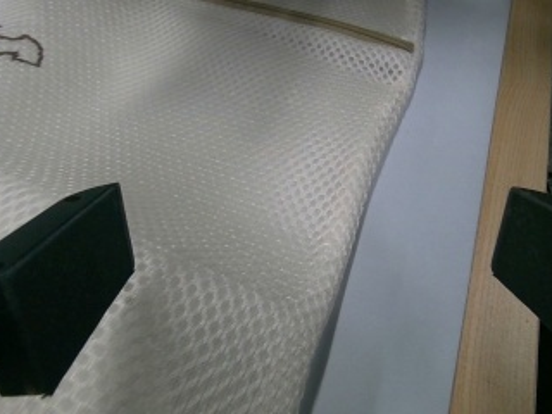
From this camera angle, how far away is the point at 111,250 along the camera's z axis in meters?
0.08

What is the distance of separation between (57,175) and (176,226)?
0.164 feet

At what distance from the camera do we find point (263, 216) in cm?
14.2

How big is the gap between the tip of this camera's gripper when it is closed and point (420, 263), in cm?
5.0

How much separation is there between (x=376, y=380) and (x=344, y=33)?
0.535ft

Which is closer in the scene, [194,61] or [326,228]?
[326,228]

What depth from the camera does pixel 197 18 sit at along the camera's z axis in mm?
205

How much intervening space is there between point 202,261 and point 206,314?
0.058 feet

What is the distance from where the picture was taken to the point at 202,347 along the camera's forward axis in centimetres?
10.4

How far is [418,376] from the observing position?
11.9 cm

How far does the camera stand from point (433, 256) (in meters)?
0.14

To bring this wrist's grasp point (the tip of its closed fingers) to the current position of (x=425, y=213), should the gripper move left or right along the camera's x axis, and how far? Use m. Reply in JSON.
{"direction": "right", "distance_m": 0.047}

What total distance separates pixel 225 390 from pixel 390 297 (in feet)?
0.21

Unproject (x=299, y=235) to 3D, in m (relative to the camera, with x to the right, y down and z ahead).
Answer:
(0.009, 0.010, 0.137)

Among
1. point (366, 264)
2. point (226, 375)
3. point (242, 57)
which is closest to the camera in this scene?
point (226, 375)

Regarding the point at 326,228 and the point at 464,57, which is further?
the point at 464,57

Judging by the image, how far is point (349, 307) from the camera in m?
0.13

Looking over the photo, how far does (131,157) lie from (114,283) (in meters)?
0.08

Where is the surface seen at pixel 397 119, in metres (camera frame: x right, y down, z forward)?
(0.056, -0.040, 0.170)

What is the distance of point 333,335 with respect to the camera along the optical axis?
12.5 cm

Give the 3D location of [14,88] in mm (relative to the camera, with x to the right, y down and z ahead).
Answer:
(-115, -52, 166)

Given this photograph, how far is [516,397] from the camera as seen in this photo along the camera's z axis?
12.2 cm

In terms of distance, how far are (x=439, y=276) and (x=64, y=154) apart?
152 mm

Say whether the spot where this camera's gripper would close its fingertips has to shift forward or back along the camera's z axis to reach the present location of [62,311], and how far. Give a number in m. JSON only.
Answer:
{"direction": "back", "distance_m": 0.044}

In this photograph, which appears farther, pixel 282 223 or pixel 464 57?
pixel 464 57

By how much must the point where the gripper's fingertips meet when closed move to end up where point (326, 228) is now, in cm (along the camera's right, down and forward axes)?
(0.6, 0.2, 2.7)

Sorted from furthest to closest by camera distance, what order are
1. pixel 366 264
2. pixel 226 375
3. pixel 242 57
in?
1. pixel 242 57
2. pixel 366 264
3. pixel 226 375
